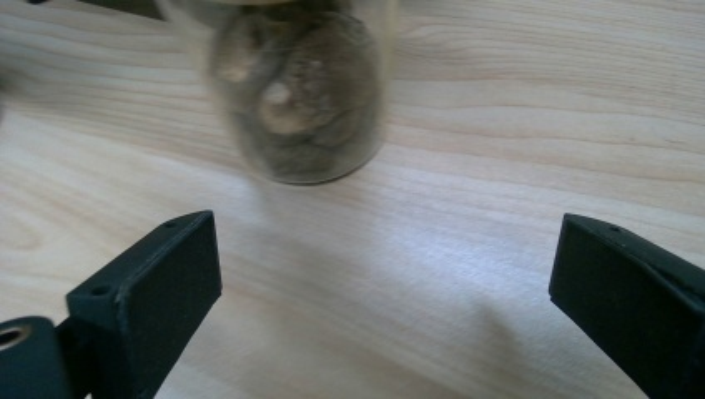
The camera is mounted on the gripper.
**So how far away from us is the point at (x=39, y=77) in this picture? (in metres)**
0.173 metres

**Which of the point at (x=652, y=173) or the point at (x=478, y=55) is the shorter distance from the camera?**
The point at (x=652, y=173)

**how far is it the point at (x=39, y=77) to the point at (x=478, y=55)
(in metres)**
0.209 metres

**Given the point at (x=569, y=241) and the point at (x=689, y=173), return the one farther from the camera.**
The point at (x=689, y=173)

**Depth to the point at (x=335, y=231), please. (in metres)**
0.127 metres

